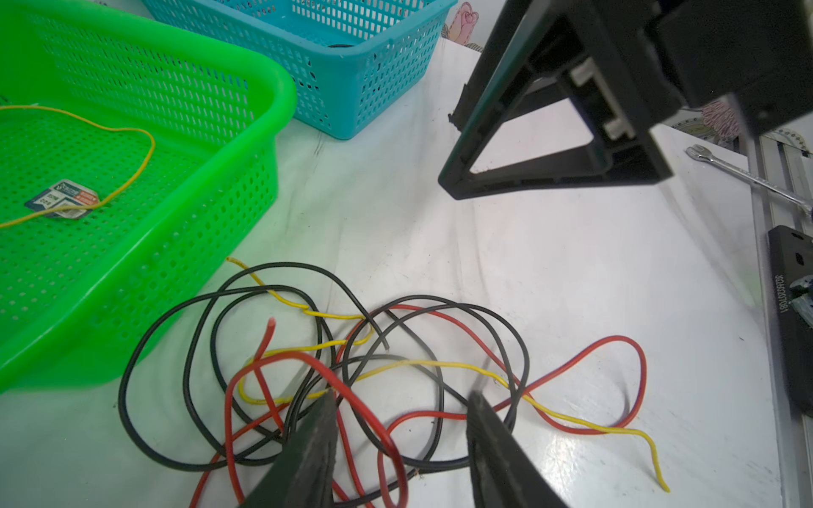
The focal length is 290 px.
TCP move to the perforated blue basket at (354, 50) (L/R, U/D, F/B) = 1.5 in left, 4.6 in up and 8.3 in forward
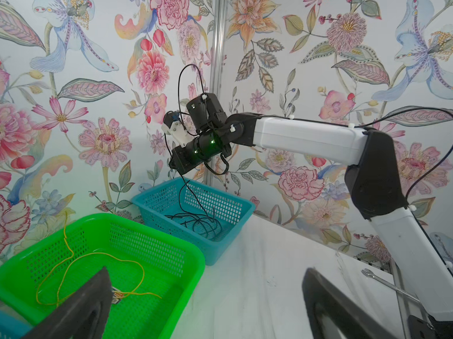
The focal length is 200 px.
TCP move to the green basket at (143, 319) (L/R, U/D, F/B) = 5.2 in left, 14.0 in down and 6.6 in forward
